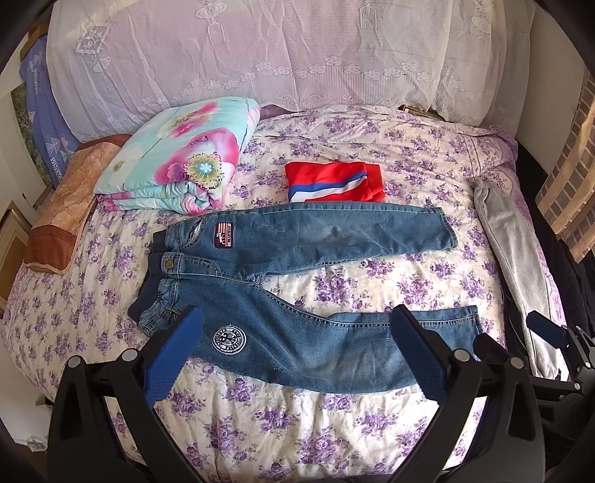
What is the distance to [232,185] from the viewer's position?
1.748ft

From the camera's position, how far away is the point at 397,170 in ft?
1.822

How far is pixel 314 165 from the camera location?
20.83 inches

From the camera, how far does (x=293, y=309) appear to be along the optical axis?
35.2cm

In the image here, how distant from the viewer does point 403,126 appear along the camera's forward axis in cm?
56.8

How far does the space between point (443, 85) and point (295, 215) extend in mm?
630

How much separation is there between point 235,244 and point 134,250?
0.251m

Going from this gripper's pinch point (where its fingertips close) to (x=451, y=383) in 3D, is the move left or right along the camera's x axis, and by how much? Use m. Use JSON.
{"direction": "right", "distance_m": 0.055}

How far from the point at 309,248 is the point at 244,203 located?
0.640 ft

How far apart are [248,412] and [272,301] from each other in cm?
18.6

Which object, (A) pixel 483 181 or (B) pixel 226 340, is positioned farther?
(A) pixel 483 181

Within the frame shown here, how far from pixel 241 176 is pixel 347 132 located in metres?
0.333

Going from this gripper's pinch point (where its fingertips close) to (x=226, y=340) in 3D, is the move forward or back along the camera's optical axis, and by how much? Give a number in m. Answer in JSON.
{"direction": "forward", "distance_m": 0.178}

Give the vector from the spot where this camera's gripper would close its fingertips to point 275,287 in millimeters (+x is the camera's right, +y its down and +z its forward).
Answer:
(-35, 40, 265)

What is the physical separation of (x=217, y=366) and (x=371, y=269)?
0.310m

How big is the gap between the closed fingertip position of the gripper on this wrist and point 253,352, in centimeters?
22.3

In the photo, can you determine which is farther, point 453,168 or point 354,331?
point 453,168

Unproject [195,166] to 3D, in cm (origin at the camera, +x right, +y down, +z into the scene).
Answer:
(-21.1, -16.4, 42.7)

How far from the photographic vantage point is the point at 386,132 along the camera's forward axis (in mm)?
574

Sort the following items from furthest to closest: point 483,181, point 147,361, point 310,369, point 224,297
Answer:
point 483,181
point 224,297
point 310,369
point 147,361

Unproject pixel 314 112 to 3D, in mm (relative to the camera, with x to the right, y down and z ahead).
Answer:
(58, -418, 638)

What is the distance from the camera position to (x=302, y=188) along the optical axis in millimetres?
483

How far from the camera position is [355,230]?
1.466ft

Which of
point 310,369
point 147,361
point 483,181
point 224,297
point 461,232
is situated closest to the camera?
point 147,361

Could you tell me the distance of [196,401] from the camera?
267 mm

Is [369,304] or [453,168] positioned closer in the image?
[369,304]

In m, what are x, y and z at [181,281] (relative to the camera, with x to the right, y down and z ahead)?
(-0.201, 0.064, 0.364)
